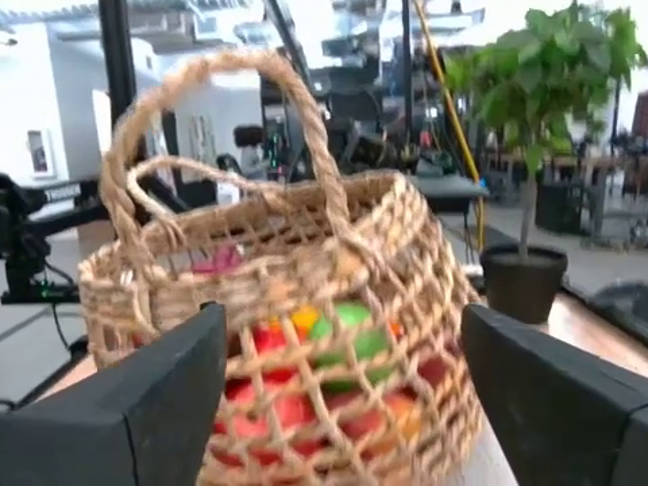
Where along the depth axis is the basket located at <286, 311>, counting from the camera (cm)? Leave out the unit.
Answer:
22.7
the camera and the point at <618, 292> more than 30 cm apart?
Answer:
yep
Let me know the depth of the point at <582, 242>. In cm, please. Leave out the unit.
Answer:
459.0
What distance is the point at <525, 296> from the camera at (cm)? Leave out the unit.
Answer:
60.8
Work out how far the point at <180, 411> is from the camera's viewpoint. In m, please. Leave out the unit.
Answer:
0.075
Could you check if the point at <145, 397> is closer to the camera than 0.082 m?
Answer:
yep
